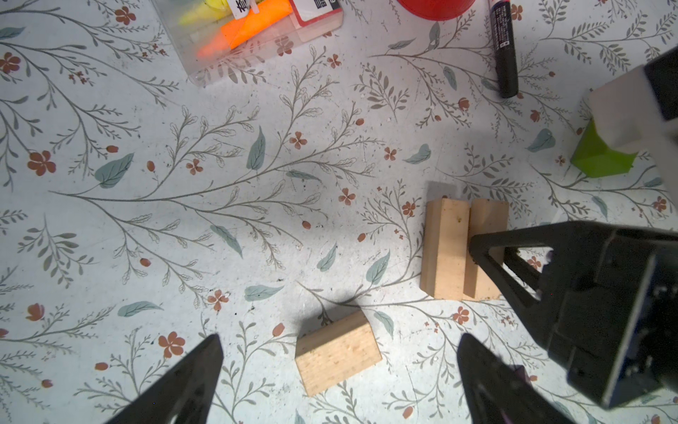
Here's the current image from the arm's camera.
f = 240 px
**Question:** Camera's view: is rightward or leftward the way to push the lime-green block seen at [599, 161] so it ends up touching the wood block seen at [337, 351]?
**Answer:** leftward

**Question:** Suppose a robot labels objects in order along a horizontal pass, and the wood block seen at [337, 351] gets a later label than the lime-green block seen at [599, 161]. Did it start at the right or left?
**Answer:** right

